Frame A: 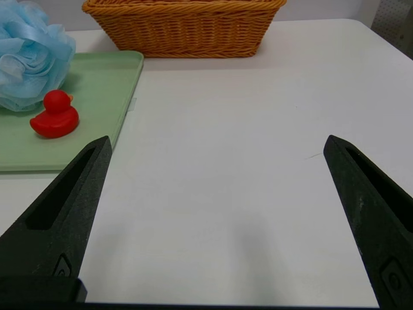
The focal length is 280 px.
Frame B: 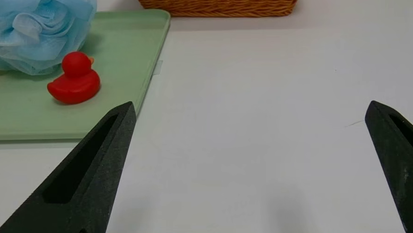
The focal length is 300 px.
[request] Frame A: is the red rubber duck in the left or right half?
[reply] left
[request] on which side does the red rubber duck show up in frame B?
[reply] left
